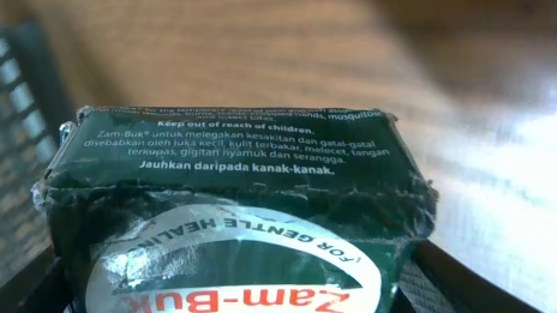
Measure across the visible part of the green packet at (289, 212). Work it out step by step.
True size ≈ 6.3 cm
Edges: (47, 214), (435, 212)
Size in the image = √((435 − 47)² + (214 − 212)²) = 388 px
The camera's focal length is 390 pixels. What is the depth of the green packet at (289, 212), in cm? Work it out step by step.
Depth = focal length × true size ÷ size in the image = 390 × 6.3 ÷ 388 = 6.3 cm
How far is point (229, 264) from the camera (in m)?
0.065
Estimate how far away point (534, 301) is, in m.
0.124
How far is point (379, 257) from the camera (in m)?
0.064
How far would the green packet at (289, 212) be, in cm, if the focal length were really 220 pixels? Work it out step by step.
Depth = focal length × true size ÷ size in the image = 220 × 6.3 ÷ 388 = 3.6 cm
